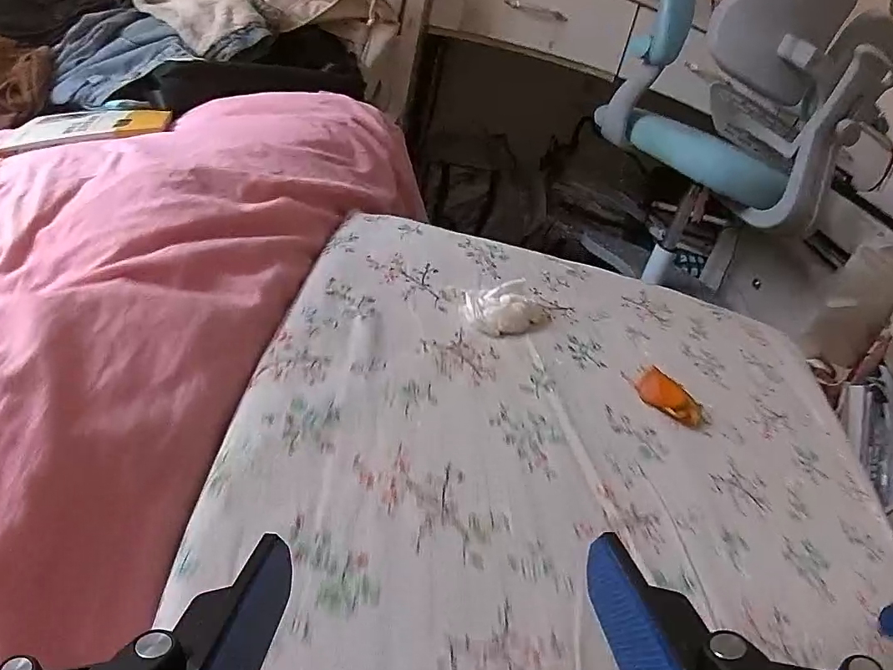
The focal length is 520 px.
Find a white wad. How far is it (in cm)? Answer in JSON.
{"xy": [504, 312], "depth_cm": 35.5}
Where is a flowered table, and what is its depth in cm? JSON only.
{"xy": [524, 535], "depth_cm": 24.4}
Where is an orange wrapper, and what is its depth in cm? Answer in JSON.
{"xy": [667, 393], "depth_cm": 33.1}
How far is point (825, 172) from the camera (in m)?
0.568
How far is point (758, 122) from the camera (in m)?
0.612
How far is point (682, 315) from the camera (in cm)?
44.3
